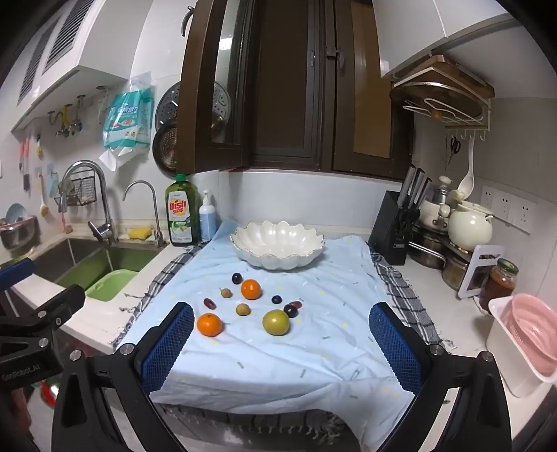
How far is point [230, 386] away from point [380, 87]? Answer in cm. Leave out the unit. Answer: 105.7
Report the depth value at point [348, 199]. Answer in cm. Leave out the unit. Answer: 75.6
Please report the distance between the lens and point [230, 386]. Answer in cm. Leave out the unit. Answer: 27.4
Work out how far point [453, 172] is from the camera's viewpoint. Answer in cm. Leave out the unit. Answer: 56.4
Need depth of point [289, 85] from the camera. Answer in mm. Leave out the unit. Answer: 723
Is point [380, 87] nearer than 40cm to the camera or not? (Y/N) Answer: N
